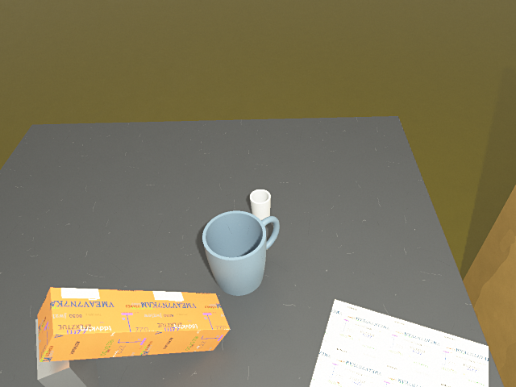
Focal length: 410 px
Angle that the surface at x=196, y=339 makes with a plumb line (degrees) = 0°
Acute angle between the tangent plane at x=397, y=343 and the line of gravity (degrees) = 90°
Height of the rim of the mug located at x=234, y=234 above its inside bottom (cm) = 10 centimetres
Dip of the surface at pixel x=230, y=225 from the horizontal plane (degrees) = 88°
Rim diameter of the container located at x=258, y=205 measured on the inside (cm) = 3 centimetres
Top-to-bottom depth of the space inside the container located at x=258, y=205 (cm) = 4 centimetres
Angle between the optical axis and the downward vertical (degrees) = 45°
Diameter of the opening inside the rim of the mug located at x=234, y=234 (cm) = 8 centimetres
